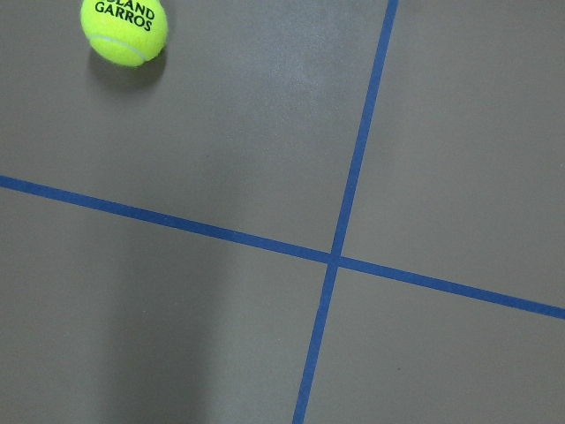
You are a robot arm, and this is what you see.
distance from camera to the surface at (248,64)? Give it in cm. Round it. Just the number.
39
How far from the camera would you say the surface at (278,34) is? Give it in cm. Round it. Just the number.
39
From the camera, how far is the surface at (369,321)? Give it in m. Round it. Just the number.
0.38
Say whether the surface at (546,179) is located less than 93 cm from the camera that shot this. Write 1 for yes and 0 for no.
1
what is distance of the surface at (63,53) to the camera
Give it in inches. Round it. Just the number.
15
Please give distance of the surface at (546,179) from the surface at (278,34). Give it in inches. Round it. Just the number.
12
